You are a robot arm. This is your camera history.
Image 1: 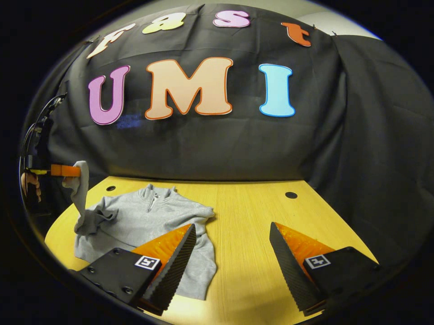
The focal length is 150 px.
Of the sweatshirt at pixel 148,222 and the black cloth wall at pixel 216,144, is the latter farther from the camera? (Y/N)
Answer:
Y
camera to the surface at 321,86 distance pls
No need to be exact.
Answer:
20 in
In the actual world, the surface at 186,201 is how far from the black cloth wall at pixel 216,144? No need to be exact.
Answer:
12 in
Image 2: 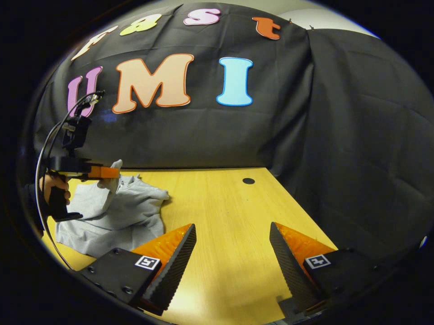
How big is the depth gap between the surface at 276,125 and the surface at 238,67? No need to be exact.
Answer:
5 in
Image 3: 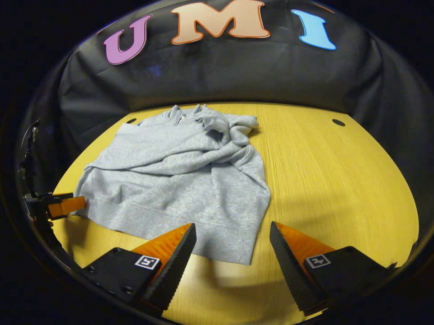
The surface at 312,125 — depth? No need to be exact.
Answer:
15 in
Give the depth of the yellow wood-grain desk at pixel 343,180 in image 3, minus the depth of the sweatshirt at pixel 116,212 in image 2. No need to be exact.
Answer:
-5 in
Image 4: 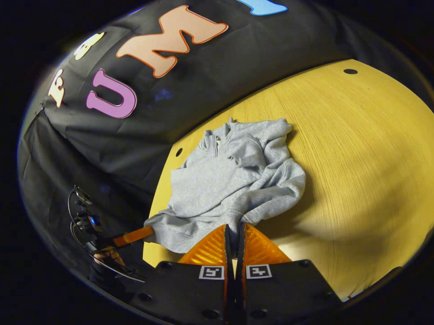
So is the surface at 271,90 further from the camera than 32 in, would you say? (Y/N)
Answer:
N
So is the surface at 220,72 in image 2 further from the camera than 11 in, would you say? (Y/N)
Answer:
Y
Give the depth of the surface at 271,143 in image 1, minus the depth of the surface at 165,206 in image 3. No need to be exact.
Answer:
16 in
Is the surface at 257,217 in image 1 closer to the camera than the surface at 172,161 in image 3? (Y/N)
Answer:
N
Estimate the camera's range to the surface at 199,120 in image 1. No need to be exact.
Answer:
23 in
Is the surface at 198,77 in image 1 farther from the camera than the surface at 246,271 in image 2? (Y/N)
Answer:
Y
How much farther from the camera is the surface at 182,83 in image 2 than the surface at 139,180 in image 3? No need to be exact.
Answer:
11 in
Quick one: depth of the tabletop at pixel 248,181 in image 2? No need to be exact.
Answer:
25 in
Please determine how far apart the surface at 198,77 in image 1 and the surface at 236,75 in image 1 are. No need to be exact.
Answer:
6 in
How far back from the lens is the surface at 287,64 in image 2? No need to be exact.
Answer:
22 in
